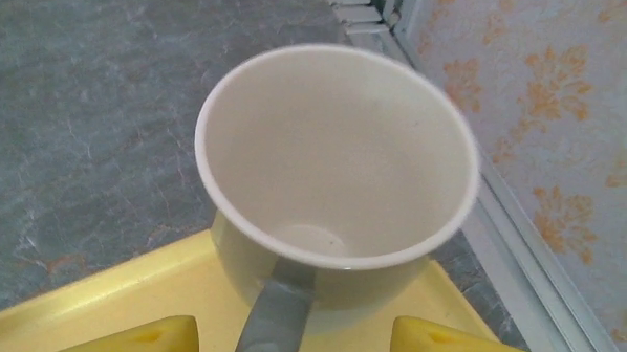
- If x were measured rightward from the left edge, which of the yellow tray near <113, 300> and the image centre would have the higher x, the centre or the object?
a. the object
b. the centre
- b
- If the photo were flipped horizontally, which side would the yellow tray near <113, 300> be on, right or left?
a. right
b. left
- a
